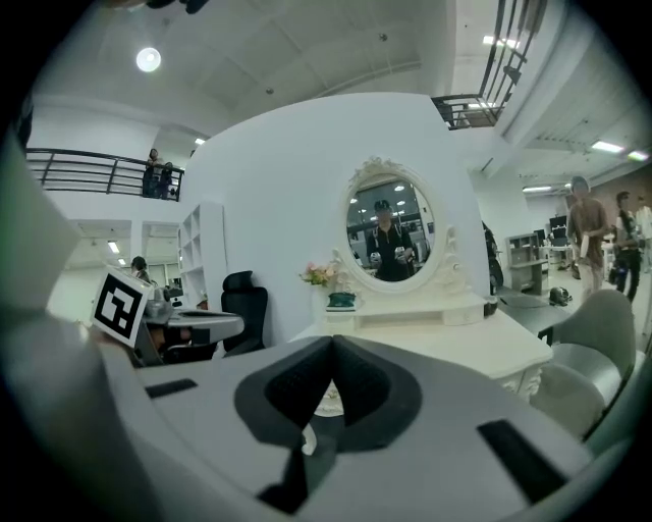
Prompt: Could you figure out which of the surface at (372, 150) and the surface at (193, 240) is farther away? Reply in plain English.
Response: Between the surface at (372, 150) and the surface at (193, 240), the object deeper in the scene is the surface at (193, 240).

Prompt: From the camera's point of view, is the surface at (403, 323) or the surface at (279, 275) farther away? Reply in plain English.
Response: Between the surface at (279, 275) and the surface at (403, 323), the greater distance from the camera belongs to the surface at (279, 275).

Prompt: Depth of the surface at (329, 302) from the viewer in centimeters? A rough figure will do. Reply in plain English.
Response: Seen from the camera, the surface at (329, 302) lies at a depth of 81 cm.

